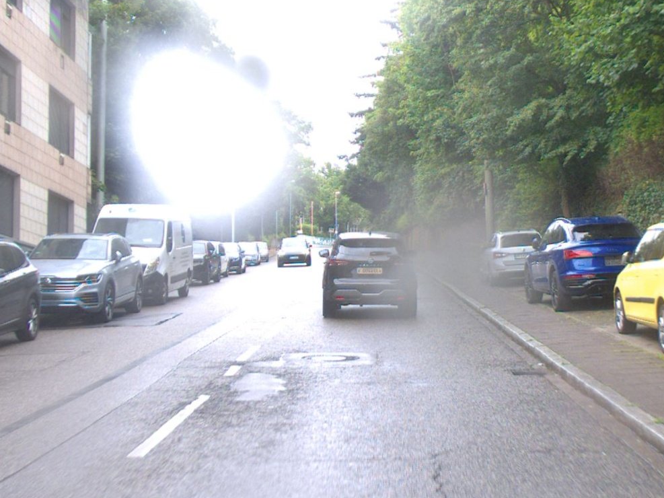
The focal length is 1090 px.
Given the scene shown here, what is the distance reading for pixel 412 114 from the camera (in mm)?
59549

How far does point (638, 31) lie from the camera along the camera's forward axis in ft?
57.9

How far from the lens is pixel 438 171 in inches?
2393

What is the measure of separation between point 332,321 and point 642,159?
384 inches

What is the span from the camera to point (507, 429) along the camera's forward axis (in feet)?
28.5

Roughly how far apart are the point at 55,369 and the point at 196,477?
7090 mm

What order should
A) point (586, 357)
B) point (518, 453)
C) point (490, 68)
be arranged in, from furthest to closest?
point (490, 68) → point (586, 357) → point (518, 453)

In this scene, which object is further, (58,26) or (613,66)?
(58,26)

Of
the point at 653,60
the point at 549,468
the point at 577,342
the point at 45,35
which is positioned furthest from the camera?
the point at 45,35

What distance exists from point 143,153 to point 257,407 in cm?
3052

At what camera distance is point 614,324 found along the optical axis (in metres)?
16.5

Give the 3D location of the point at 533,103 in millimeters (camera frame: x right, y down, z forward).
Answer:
(5808, -3968, 30858)

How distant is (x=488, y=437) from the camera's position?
322 inches

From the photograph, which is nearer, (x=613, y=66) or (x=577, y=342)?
(x=577, y=342)

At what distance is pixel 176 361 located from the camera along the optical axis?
1361cm

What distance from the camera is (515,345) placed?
15.5m

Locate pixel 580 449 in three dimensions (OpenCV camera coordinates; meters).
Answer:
(1.77, 1.37, 7.68)

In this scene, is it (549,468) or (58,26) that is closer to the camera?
(549,468)

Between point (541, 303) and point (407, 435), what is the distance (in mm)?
14533

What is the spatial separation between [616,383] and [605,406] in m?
0.67

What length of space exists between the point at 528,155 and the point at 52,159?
13180 mm

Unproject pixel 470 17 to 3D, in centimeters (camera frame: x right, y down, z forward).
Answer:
(417, -664, 3243)

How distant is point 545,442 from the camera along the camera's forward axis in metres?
8.02
